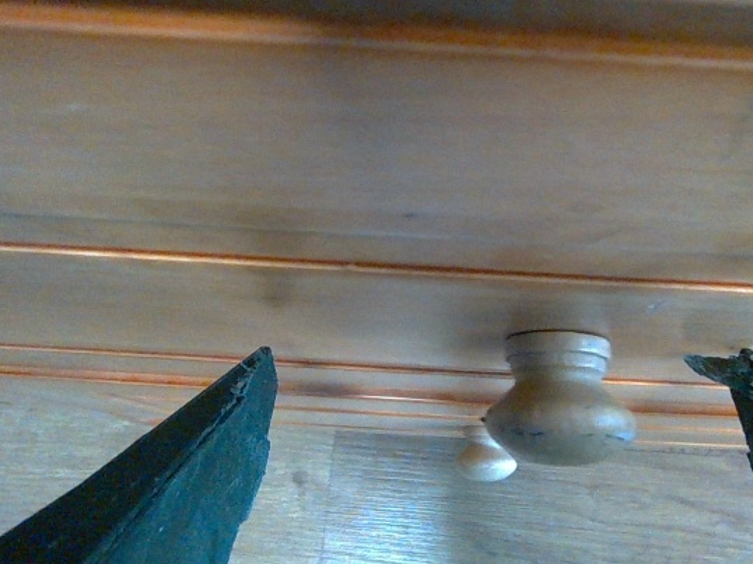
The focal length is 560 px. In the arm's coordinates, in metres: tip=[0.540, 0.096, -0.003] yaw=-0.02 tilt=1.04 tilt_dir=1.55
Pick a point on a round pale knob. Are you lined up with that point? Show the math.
Round pale knob: pixel (483, 462)
Spot straight below the gripper: (492, 360)
Offset right in the picture ~ 0.006 m
Offset up in the picture ~ 0.001 m
Picture right, in the arm's axes = (cos(yaw), sin(yaw)) = (cos(-0.02), sin(-0.02)) = (1.000, -0.020)
Picture up, in the arm's axes = (-sin(yaw), cos(yaw)) = (0.020, 1.000)
Move = offset right * picture right + offset up * picture up = 0.006 * (1.000, -0.020) + 0.001 * (0.020, 1.000) = (0.006, 0.001) m
Goal = tip + move = (0.540, 0.096) + (0.006, 0.001) = (0.546, 0.097) m
Length of the move = sqrt(0.006**2 + 0.001**2) = 0.006 m
Lined up (within 0.02 m)? 0.006 < 0.02, so yes
